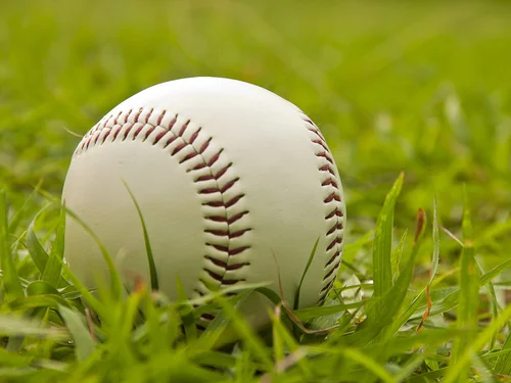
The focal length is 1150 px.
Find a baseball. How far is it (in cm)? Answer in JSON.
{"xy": [207, 194], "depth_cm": 30.0}
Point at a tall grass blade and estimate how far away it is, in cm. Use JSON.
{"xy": [466, 299], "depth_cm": 28.7}
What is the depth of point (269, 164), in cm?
30.5
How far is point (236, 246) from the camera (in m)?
0.299
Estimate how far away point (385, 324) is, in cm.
29.6
